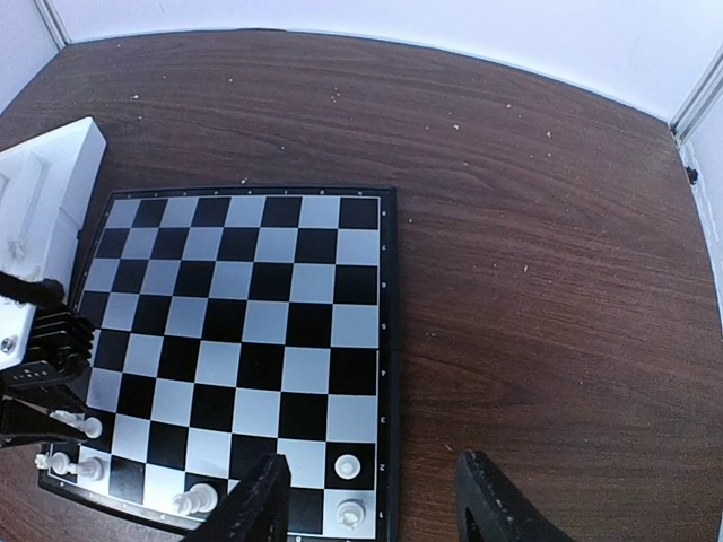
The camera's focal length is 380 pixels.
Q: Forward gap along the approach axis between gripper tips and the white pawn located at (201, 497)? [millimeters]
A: 59 millimeters along the approach axis.
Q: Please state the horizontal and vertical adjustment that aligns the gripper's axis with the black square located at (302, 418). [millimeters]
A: Go 44 millimeters left and 96 millimeters down.
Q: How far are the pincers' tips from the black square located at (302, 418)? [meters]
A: About 0.155 meters.
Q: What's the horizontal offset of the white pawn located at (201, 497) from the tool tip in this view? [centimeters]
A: 10.6 centimeters left, roughly.
